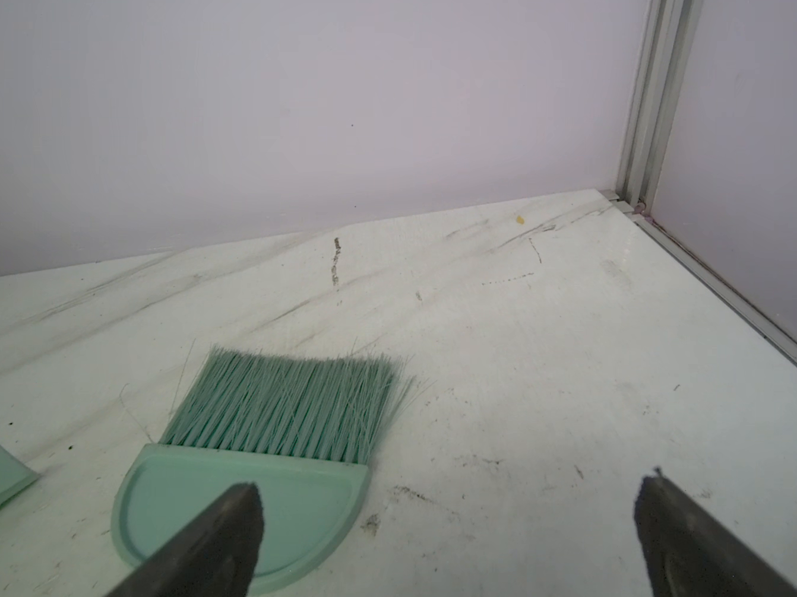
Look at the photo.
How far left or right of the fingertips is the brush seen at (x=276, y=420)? 0.093 meters left
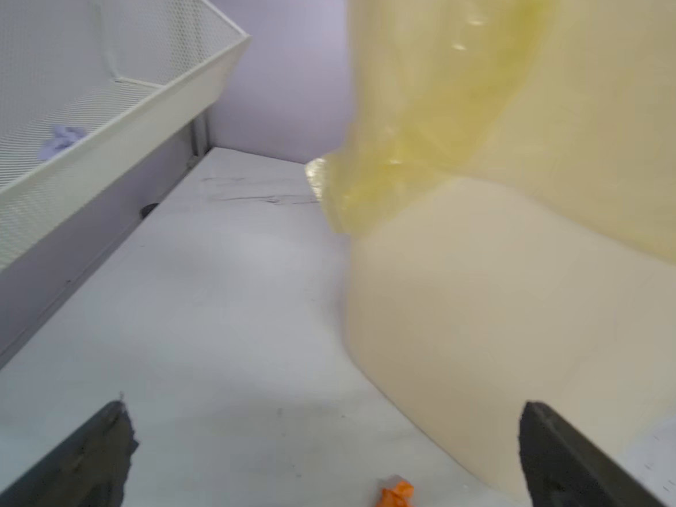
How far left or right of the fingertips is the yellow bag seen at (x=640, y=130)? 0.089 meters right
